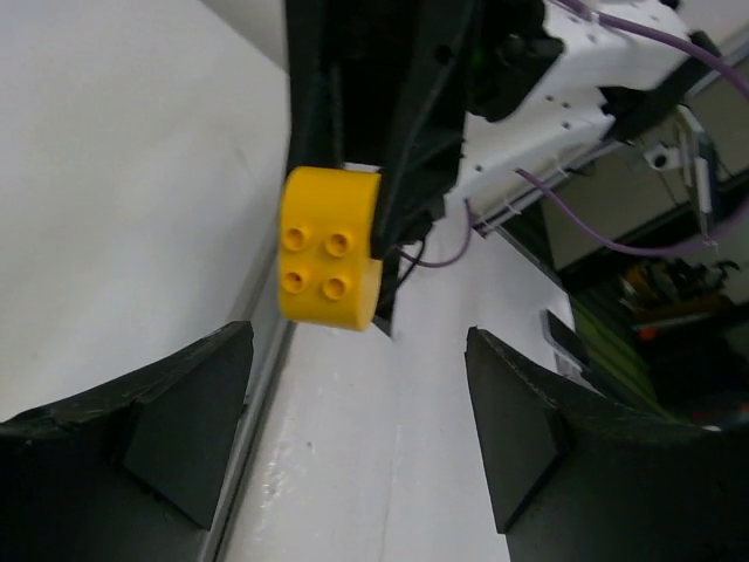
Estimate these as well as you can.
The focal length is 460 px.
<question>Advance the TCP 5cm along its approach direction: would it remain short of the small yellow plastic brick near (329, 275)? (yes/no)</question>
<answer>no</answer>
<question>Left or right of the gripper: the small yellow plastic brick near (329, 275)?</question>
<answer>left</answer>
